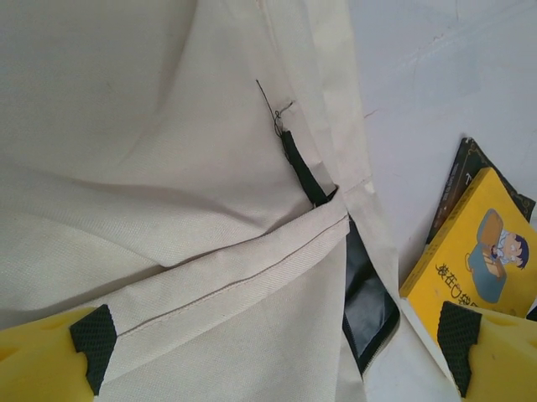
[request] Ignoring the half of the frame that the black book at (471, 159) is in, which half remains to look at, left or right?
A. right
B. left
[reply] B.
[request] Is nudging the yellow book at (478, 263) to the left in the camera frame the way to close the gap between it and the gripper?
A. yes
B. no
[reply] A.
[request] Would telling the robot to swing its gripper rightward in the camera frame send it away from it or toward it, with respect to the black book at (471, 159)?
A. away from it
B. toward it
[reply] B.
